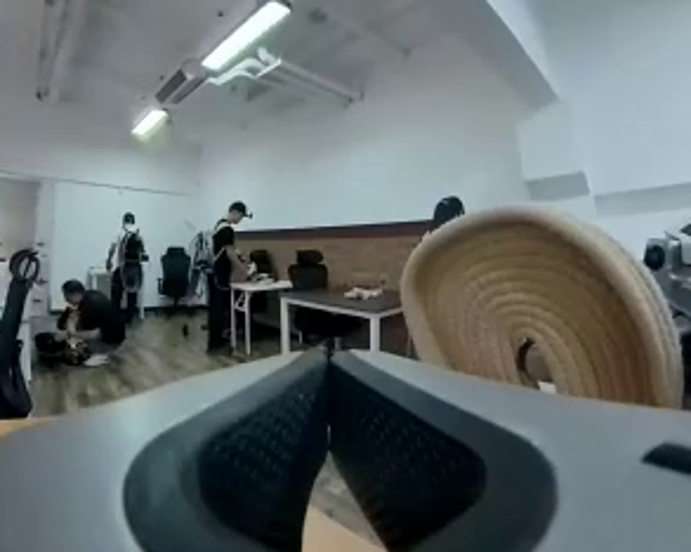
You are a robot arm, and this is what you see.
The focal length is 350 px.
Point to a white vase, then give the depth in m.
I can't tell, because I don't see any white vase.

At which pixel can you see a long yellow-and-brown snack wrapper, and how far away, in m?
I can't tell, because I don't see any long yellow-and-brown snack wrapper.

How far away from the viewer does point (57, 350) sit?
It's 3.02 m away.

The lid at (543, 305): more than 0.1 m from the lens or not?
Yes.

Quick one: depth of point (185, 161)?
Around 5.78 m.

